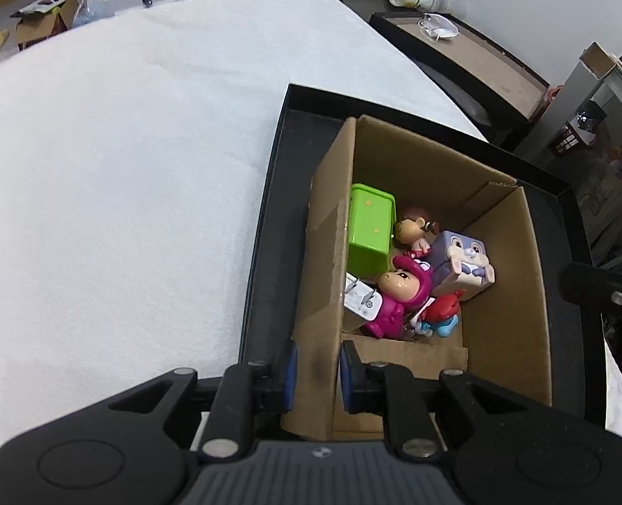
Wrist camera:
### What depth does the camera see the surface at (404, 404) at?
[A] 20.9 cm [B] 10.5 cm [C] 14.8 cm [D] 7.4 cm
D

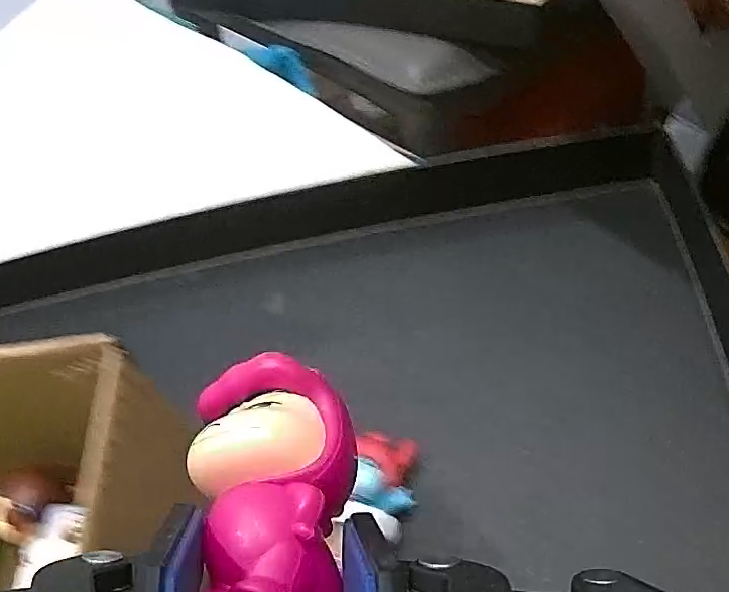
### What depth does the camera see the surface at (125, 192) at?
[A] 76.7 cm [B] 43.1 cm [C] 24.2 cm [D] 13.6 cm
B

